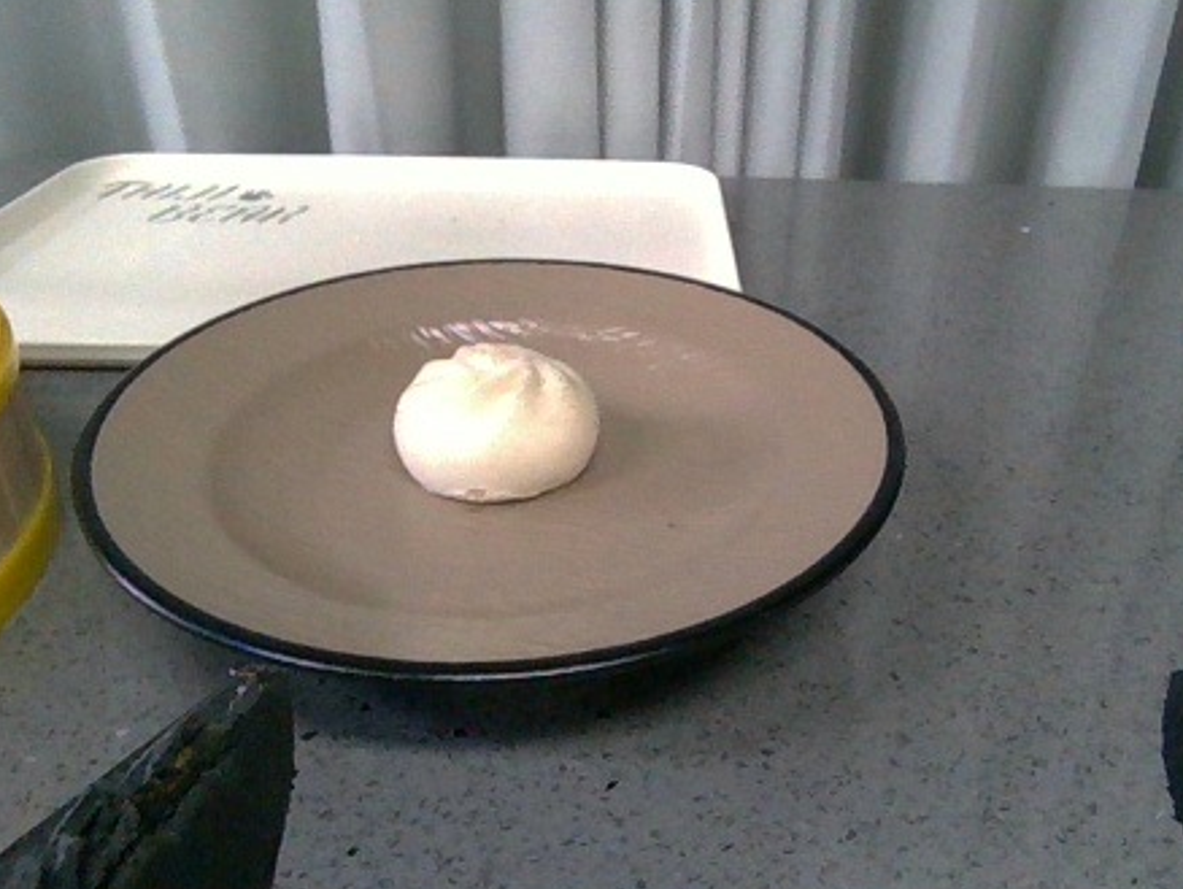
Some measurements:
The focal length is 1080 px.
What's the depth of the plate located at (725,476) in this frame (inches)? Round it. 12 in
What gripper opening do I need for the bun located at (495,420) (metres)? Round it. 0.06 m
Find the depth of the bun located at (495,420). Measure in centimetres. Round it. 29 cm
